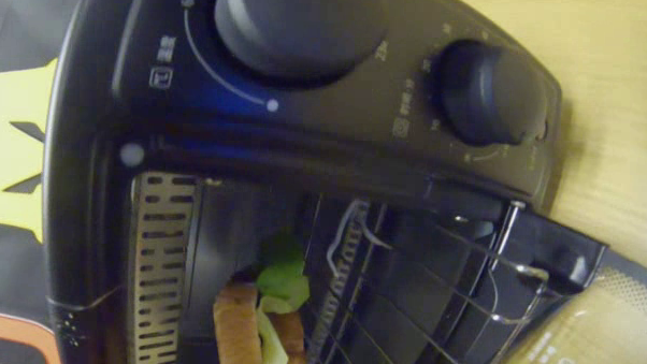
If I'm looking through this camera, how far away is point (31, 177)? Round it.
It's about 43 cm away.
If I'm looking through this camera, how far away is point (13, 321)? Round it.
It's about 40 cm away.
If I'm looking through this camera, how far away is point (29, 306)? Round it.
It's about 41 cm away.
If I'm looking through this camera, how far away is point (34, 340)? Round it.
It's about 41 cm away.
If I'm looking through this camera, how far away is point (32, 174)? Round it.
It's about 43 cm away.
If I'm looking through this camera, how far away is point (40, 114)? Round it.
It's about 43 cm away.
